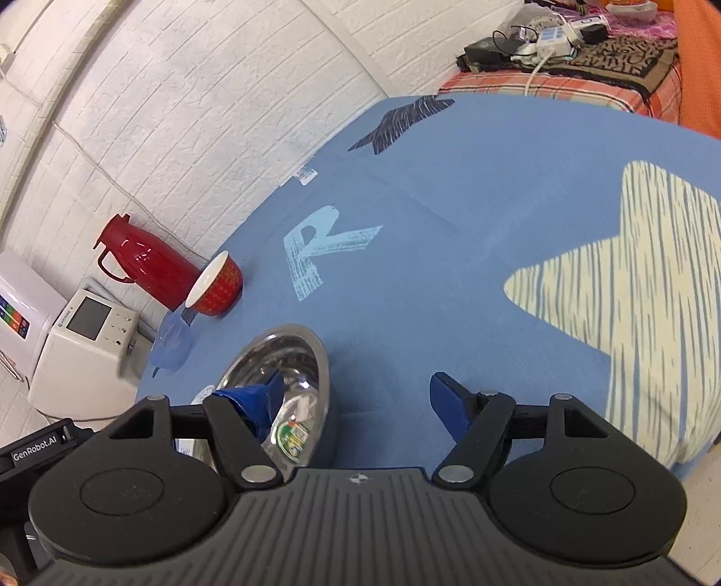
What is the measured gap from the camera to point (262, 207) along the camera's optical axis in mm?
799

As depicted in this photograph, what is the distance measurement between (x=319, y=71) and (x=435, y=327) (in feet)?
2.568

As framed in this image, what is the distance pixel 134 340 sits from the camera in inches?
31.81

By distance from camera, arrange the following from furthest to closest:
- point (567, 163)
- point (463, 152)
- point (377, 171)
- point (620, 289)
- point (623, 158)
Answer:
point (377, 171)
point (463, 152)
point (567, 163)
point (623, 158)
point (620, 289)

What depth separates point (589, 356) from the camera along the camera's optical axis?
134 millimetres

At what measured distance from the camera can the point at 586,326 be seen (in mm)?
144

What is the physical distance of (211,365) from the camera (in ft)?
1.355

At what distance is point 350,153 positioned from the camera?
59.1 cm

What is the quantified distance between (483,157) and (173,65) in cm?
79.1

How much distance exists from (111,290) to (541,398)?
3.571ft

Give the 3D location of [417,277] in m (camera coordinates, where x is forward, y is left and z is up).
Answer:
(0.254, -0.044, 0.013)

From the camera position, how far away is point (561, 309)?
0.159 m

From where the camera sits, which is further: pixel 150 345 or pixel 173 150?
pixel 150 345

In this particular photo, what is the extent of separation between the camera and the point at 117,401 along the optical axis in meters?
0.742

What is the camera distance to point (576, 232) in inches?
7.05

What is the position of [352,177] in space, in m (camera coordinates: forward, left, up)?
(0.492, 0.011, 0.177)

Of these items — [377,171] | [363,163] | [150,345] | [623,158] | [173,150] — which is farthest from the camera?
[150,345]

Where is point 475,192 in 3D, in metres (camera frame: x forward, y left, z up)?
(0.271, -0.100, 0.088)

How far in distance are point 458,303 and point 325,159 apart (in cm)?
58.0

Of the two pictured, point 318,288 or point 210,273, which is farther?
point 210,273

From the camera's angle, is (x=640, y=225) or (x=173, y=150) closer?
(x=640, y=225)

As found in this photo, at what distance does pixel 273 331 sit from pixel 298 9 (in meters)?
0.830

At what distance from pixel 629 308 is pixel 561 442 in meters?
0.119
